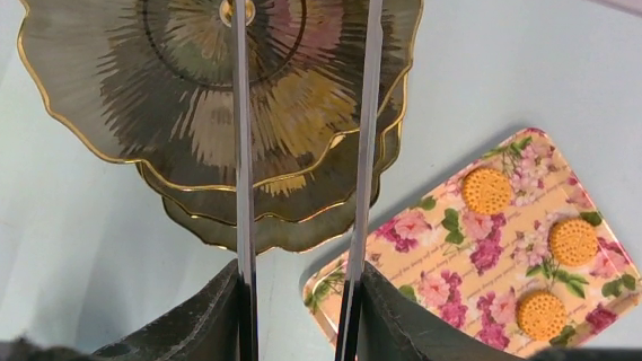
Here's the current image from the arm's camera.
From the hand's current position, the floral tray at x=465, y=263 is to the right.
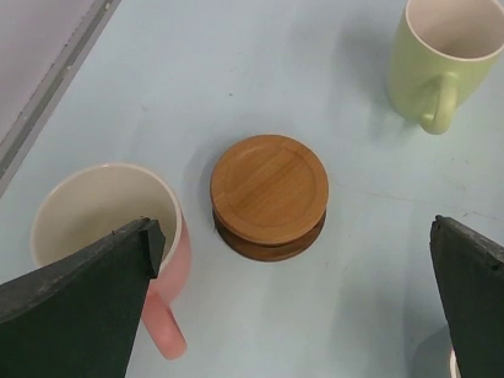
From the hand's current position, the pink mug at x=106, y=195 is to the left.
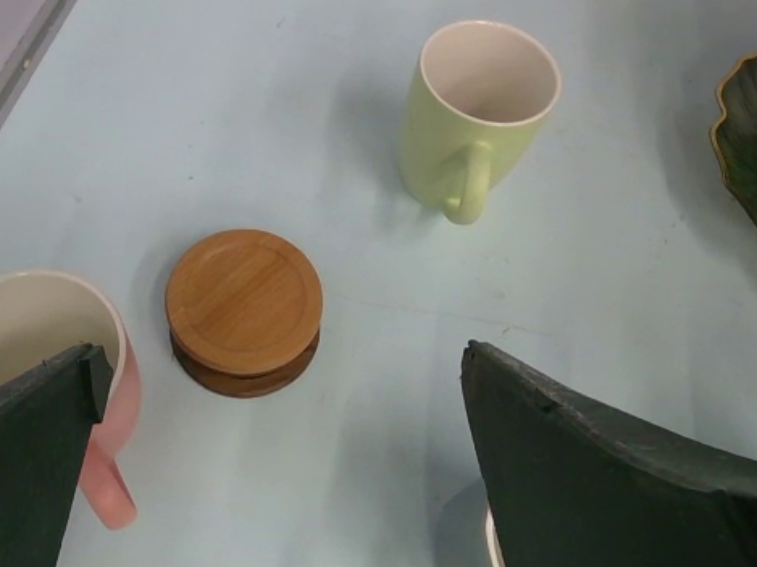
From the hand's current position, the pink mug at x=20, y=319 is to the left.
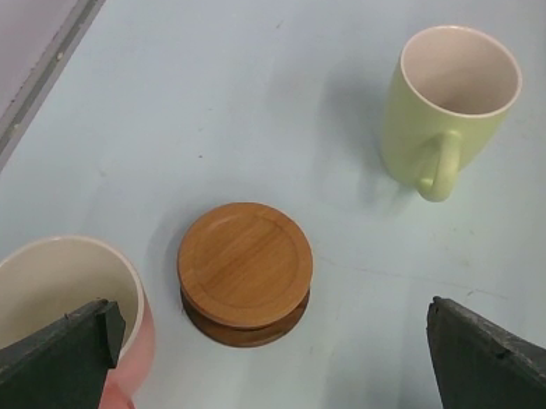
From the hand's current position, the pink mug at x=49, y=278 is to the left.
